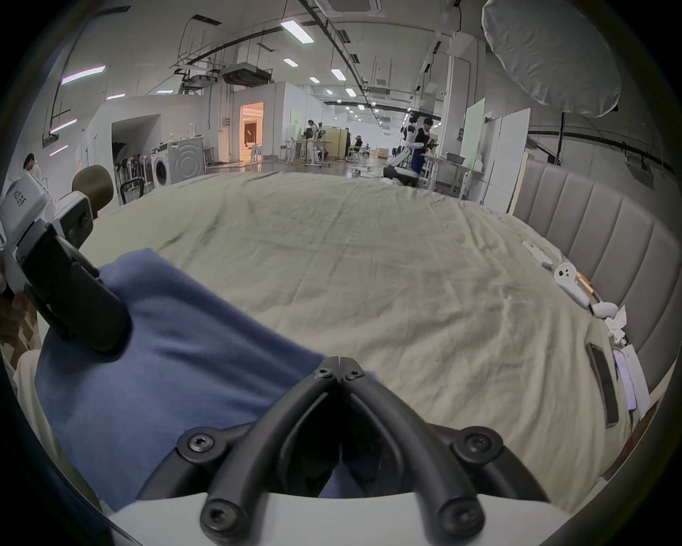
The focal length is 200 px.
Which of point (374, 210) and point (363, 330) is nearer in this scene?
point (363, 330)

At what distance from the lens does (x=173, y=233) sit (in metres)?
0.300

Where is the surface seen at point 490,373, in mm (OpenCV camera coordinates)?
(149, 99, 148)

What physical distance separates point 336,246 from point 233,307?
0.598ft

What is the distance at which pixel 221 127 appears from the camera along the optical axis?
16.289 ft

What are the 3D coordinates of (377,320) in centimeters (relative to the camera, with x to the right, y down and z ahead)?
(3.7, 4.7, 19.9)

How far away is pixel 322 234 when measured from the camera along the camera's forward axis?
340mm

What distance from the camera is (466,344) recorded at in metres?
0.178

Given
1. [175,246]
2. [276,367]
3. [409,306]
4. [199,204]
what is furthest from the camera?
[199,204]

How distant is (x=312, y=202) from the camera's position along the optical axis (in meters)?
0.487

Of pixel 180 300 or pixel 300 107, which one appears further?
pixel 300 107

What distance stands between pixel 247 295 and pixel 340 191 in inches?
20.78

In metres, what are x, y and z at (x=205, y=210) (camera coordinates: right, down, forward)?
(-0.332, -0.154, 0.406)

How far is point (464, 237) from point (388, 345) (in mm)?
382

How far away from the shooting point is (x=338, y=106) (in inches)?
212.01

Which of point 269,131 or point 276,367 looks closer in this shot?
point 276,367

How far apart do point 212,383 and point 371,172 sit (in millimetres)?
5178

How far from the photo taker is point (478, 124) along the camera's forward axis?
2.427 meters

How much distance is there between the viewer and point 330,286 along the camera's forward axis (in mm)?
232

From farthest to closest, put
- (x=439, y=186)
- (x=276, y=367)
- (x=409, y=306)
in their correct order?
(x=439, y=186) → (x=409, y=306) → (x=276, y=367)

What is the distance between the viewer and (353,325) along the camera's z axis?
191mm

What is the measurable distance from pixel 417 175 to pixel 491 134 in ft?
5.495

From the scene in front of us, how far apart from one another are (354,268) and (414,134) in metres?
3.942
